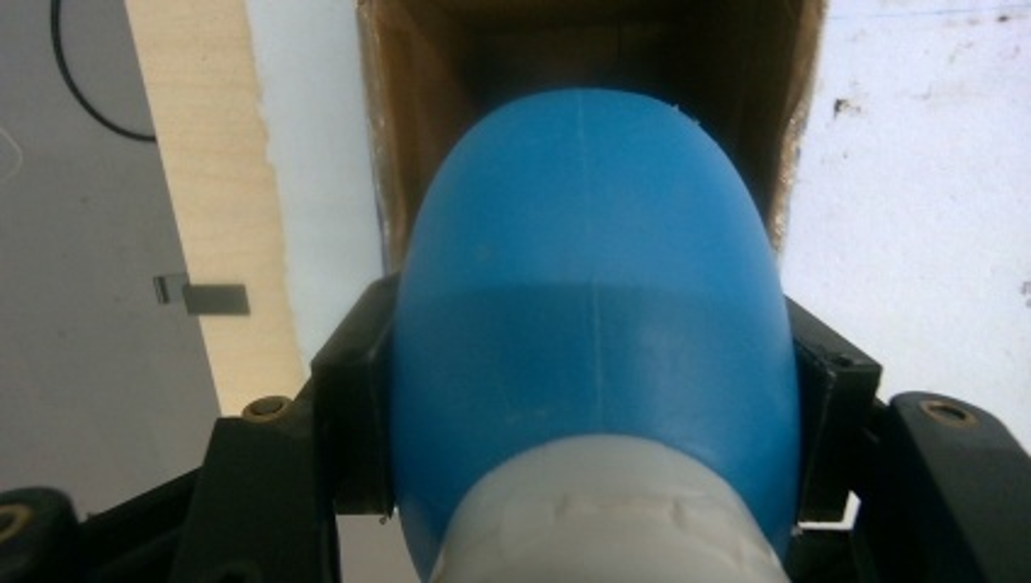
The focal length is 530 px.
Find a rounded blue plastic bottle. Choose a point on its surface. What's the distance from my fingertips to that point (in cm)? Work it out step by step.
Where the fingertips would meet: at (562, 301), depth: about 11.2 cm
Rounded blue plastic bottle: at (592, 319), depth: about 6.6 cm
Forward = object depth - fingertip depth = 6.6 - 11.2 = -4.6 cm
Right of the fingertips: about 0.0 cm
Down from the fingertips: about 0.1 cm
Straight-line distance = sqrt(forward^2 + right^2 + down^2) = sqrt((-4.6)^2 + 0.0^2 + 0.1^2) = 4.6 cm
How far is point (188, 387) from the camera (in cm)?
116.5
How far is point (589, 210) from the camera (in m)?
0.072
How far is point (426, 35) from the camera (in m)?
0.161
